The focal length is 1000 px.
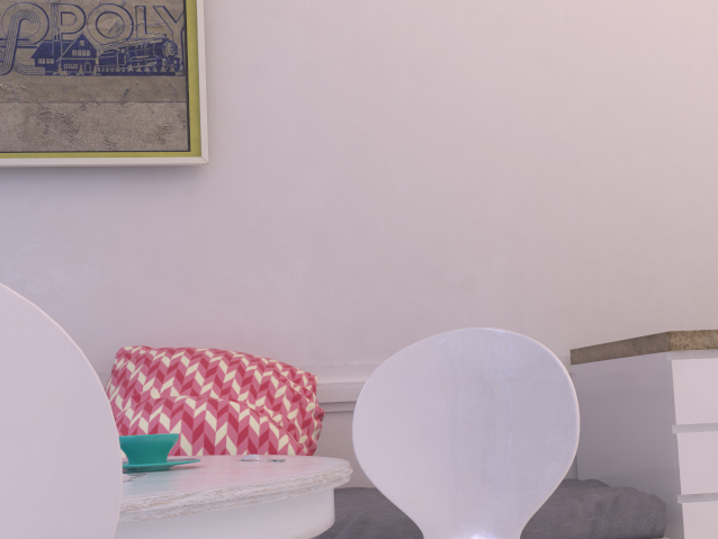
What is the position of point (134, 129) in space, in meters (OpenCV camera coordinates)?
(-0.62, -0.38, 2.78)

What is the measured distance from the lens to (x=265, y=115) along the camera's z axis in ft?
9.52

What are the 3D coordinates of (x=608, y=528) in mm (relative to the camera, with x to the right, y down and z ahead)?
(535, 555, 2110)

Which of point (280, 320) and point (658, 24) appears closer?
point (280, 320)

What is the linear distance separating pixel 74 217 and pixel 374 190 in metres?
0.85

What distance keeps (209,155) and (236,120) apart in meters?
0.13

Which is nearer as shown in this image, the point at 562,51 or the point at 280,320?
the point at 280,320

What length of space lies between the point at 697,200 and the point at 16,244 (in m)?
2.00

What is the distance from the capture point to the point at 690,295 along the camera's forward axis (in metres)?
3.00

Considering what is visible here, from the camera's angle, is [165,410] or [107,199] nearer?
[165,410]

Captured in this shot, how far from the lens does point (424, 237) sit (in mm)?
2916

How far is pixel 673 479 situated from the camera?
87.8 inches

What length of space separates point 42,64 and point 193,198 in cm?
54

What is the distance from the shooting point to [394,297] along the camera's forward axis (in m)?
2.88

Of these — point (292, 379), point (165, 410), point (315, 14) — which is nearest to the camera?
point (165, 410)

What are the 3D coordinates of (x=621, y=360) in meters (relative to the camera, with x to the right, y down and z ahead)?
(0.67, 0.23, 2.51)

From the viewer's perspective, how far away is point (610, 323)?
2.96m

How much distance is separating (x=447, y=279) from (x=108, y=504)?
7.19ft

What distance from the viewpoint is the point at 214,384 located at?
2440 mm

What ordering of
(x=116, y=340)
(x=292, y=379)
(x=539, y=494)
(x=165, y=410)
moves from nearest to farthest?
(x=539, y=494)
(x=165, y=410)
(x=292, y=379)
(x=116, y=340)

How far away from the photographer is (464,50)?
3.02m

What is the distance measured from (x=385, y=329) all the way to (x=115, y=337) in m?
0.76

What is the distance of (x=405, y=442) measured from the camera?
187 centimetres
